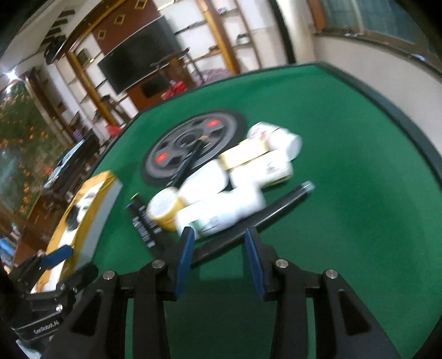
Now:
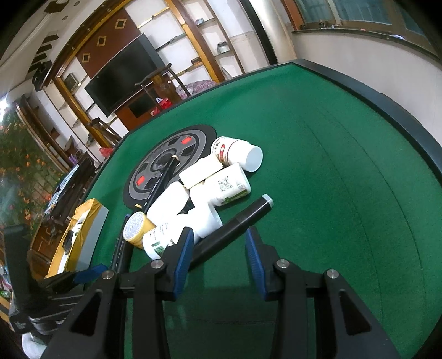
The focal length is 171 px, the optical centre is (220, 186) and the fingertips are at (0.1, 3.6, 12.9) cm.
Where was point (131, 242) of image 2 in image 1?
[159, 220]
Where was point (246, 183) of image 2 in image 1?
[291, 168]
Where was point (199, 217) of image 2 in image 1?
[243, 197]
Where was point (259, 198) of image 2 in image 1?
[302, 184]
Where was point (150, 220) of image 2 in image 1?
[183, 198]
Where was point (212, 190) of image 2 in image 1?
[257, 172]
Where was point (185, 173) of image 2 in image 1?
[228, 153]
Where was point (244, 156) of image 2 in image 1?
[287, 143]
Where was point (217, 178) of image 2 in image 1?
[262, 160]
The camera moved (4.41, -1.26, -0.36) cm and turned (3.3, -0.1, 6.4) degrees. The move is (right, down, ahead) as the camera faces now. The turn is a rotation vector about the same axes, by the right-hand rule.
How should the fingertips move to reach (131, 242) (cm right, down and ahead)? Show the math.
Same point in image 1: (159, 220)
Lens distortion: too large to triangulate
Depth ≈ 17.6 cm
Right of the camera ≈ -10.7 cm
Down from the camera ≈ 6.7 cm
From the fingertips = (right, down, depth) - fingertips = (-10.7, 6.7, 17.6) - (0.1, 3.6, 12.9) = (-10.8, 3.1, 4.7) cm
Between the fingers? no
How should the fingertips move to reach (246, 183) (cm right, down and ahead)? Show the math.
Same point in image 1: (291, 168)
Lens distortion: too large to triangulate
Depth ≈ 16.8 cm
Right of the camera = (x - centre x) * depth / focal length = (246 - 220) * 16.8 / 171 = 2.6 cm
Down from the camera = (y - centre y) * depth / focal length = (183 - 186) * 16.8 / 171 = -0.3 cm
From the fingertips = (right, down, depth) - fingertips = (2.6, -0.3, 16.8) - (0.1, 3.6, 12.9) = (2.5, -3.9, 3.9) cm
Between the fingers? no
